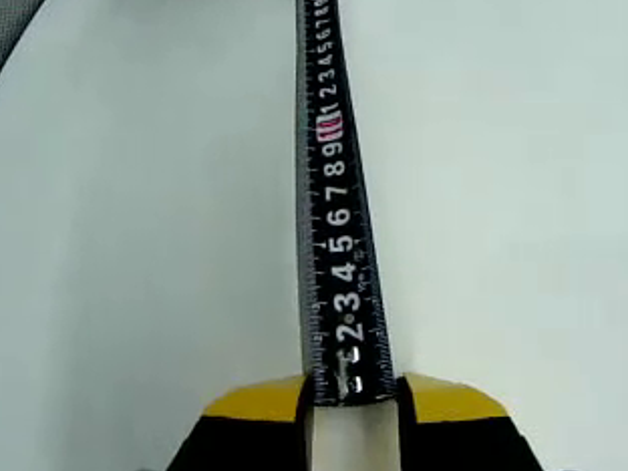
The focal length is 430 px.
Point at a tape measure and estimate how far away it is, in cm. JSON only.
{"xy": [343, 319], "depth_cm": 12.5}
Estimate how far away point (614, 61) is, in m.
0.208
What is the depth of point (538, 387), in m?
0.125
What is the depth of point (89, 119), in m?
0.189
